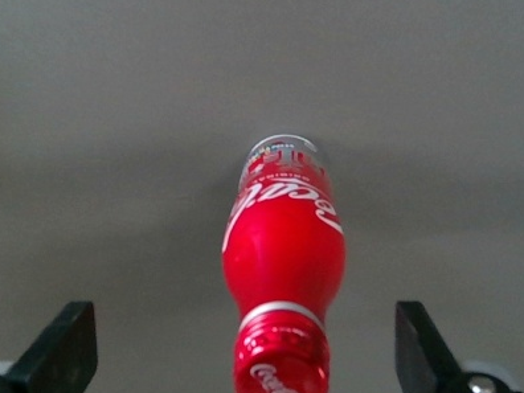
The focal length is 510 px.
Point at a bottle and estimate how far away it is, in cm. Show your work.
Pixel: (285, 254)
Edge pixels: (225, 280), (340, 280)
Apparent size = 340 − 225 = 115 px
True size ≈ 3.8 cm
Distance from the camera = focal length × true size ÷ apparent size = 510 × 3.8 ÷ 115 = 16.9 cm
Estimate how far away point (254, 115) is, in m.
0.297
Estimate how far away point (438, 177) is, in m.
0.304
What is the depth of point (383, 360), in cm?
33.5
